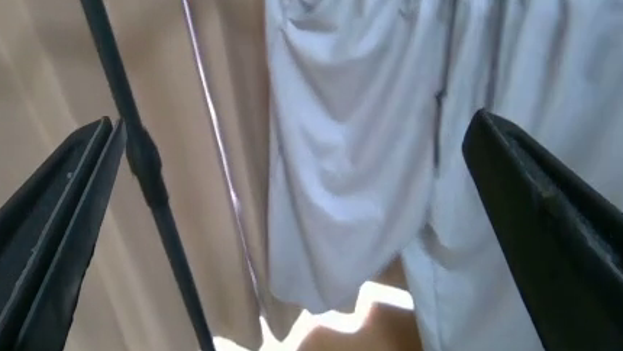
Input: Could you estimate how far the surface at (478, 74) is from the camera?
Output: That's 0.45 m.
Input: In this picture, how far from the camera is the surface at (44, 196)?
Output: Roughly 0.11 m.
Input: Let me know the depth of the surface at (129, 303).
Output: 0.91 m from the camera.
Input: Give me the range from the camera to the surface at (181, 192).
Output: 0.80 m, roughly.
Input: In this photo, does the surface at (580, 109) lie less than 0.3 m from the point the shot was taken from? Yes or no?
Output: No
